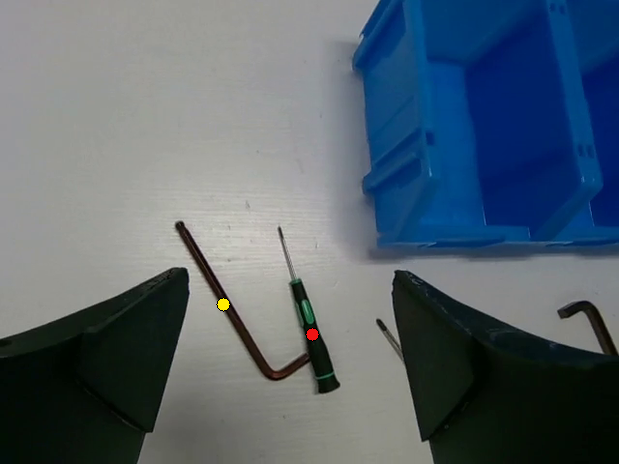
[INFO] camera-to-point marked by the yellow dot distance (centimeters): 32.0
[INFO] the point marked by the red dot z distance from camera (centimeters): 32.6
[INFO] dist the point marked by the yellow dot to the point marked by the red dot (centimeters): 7.9
